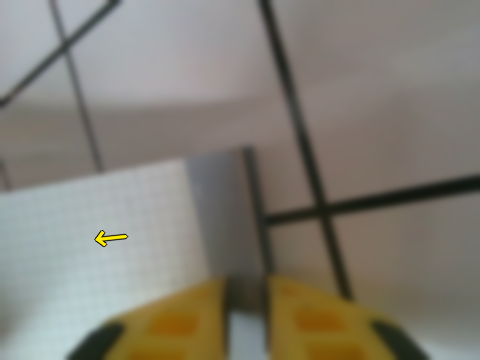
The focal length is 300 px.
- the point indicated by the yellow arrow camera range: 0.124 meters.
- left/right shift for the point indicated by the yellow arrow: Left: 0.062 meters.
